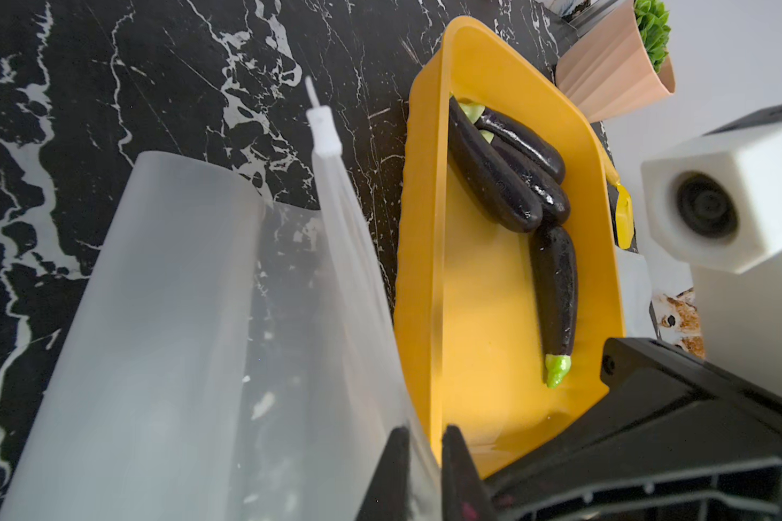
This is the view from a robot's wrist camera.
Q: How far is the eggplant at (508, 200) from where the fingertips are, in cm? Just the number.
A: 26.7
Q: Which way should the end effector shift to line up with the yellow tray at (464, 288), left or right?
A: right
Q: remaining fingertip advance to the yellow tray at (464, 288), in cm? Just the number.
A: 20.6
